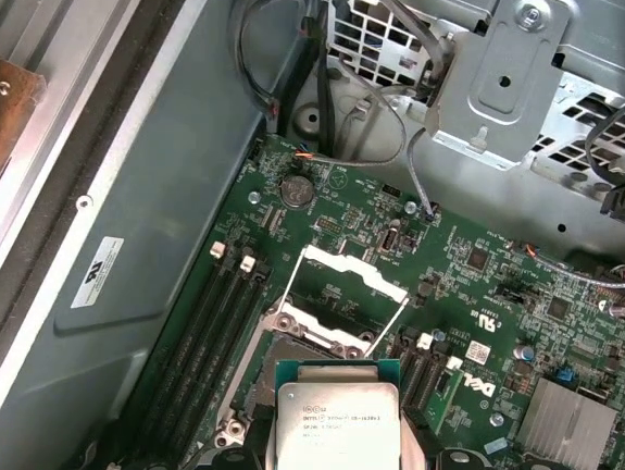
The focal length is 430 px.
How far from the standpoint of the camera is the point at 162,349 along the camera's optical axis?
0.27 metres

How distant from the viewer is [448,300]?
0.27 m

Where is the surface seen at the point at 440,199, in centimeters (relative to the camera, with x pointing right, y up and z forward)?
(8.7, 2.4, 29.3)

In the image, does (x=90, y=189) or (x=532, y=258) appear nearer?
(x=90, y=189)

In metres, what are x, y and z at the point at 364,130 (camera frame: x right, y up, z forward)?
(0.036, 0.073, 0.301)

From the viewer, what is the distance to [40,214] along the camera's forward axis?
0.13m

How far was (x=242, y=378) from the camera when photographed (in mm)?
265

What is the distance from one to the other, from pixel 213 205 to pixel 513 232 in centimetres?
20.0

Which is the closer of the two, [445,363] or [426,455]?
[426,455]

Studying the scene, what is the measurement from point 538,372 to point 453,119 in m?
0.17

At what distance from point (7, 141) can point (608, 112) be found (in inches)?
14.82

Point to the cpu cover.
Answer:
(358,273)

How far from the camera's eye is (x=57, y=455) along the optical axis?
0.700ft

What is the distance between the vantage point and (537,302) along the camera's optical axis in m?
0.27

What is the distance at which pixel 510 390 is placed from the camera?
0.26m

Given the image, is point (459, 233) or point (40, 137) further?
point (40, 137)

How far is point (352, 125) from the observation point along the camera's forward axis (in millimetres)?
302
